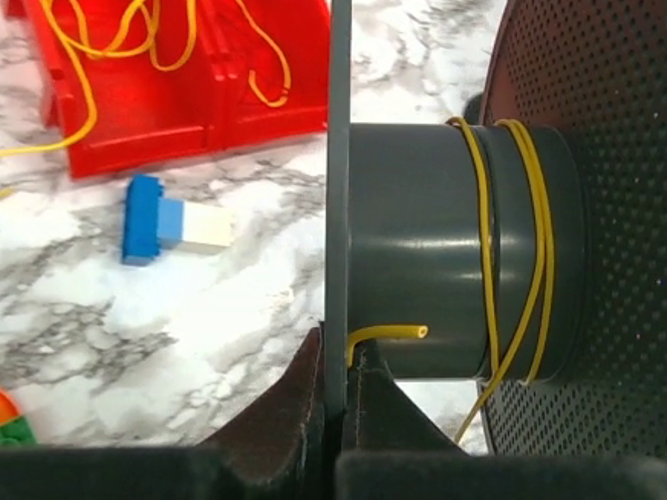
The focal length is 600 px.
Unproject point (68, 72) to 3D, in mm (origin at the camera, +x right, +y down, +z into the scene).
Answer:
(-194, -130, 453)

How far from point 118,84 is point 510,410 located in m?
0.429

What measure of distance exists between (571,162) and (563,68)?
2.7cm

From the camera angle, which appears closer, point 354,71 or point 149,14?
point 149,14

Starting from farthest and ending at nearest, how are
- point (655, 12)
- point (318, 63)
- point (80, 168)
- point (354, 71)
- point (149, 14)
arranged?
1. point (354, 71)
2. point (318, 63)
3. point (149, 14)
4. point (80, 168)
5. point (655, 12)

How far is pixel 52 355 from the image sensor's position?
1.428 feet

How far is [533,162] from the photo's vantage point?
154 millimetres

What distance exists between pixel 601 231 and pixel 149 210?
0.380 metres

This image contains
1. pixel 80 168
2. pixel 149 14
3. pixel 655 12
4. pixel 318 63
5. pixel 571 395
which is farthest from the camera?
pixel 318 63

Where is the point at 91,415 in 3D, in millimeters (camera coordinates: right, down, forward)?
(-174, 119, 438)

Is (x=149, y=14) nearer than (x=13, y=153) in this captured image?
No

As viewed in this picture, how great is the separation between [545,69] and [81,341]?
38.8 centimetres

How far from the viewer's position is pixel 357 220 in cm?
15.0

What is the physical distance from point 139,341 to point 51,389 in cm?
6.8

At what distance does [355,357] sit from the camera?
122mm

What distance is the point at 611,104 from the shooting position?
0.138 metres

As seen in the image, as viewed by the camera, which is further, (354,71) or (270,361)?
(354,71)

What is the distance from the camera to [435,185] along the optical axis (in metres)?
0.154

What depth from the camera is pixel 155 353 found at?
47.0cm

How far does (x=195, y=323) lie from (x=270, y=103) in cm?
21.8

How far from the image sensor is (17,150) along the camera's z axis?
453 mm

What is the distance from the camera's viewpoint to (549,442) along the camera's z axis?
0.160 metres

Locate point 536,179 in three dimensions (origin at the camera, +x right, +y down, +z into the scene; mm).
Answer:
(52, -18, 152)
